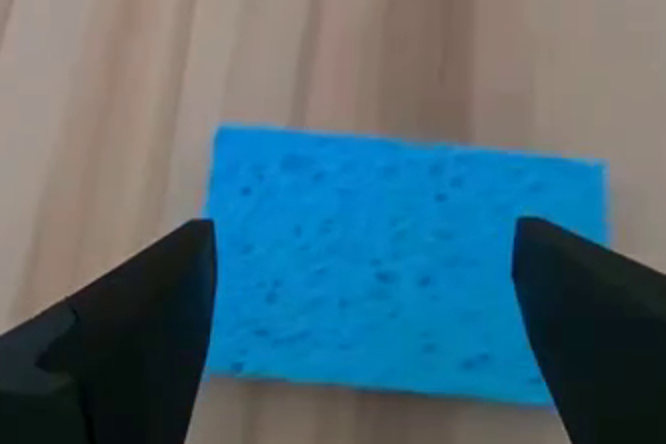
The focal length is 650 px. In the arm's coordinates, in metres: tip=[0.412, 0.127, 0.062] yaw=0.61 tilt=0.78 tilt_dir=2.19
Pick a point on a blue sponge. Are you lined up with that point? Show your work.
Blue sponge: pixel (367, 223)
Going straight down, the gripper lands at: (356, 307)
Error right in the image: about 0.004 m
Error up in the image: about 0.021 m
Image right, in the arm's axes = (cos(yaw), sin(yaw)) = (cos(0.61), sin(0.61)) = (0.820, 0.573)
Image up, in the arm's axes = (-sin(yaw), cos(yaw)) = (-0.573, 0.820)
Move = error right * image right + error up * image up = 0.004 * (0.820, 0.573) + 0.021 * (-0.573, 0.820) = (-0.009, 0.020) m
New position = tip + move = (0.412, 0.127) + (-0.009, 0.020) = (0.403, 0.147) m
Length of the move = sqrt((-0.009)^2 + 0.020^2) = 0.022 m
Lined up (within 0.02 m)? 0.022 >= 0.02, so no
